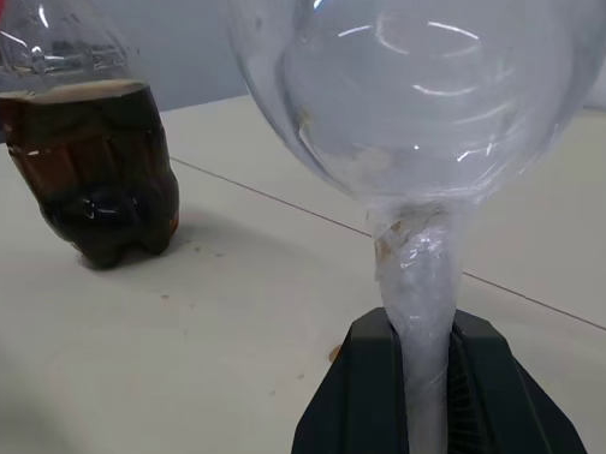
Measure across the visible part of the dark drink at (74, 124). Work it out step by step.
Actual span ~ 7.0 cm
Edge pixels: (17, 167), (137, 78)
Span in pixels = sqrt((137 - 17)**2 + (167 - 78)**2) = 149 px
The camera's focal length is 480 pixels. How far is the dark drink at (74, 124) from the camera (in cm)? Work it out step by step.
Distance = focal length * actual span / span in pixels = 480 * 7.0 / 149 = 22.6 cm
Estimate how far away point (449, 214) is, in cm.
8.9
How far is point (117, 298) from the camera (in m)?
0.24
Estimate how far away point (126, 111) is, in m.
0.23
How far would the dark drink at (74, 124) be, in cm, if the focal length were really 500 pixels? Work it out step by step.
Distance = focal length * actual span / span in pixels = 500 * 7.0 / 149 = 23.5 cm
